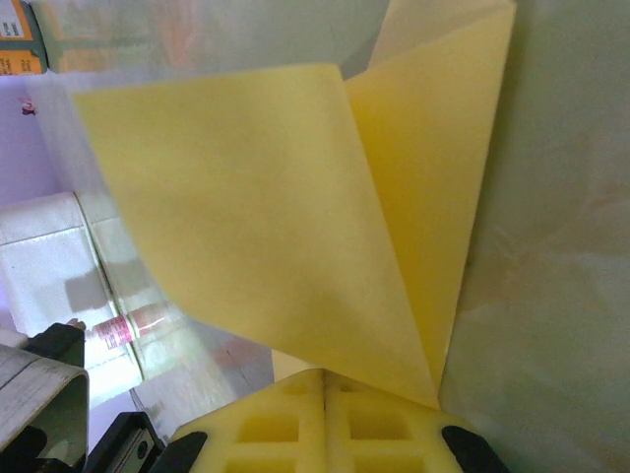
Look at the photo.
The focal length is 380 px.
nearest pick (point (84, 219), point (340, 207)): point (340, 207)
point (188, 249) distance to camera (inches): 3.8
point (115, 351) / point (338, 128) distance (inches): 18.2
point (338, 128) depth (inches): 2.4
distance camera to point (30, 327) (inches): 15.4
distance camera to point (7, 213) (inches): 15.8
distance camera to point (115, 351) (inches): 17.0
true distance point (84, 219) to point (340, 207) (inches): 17.9
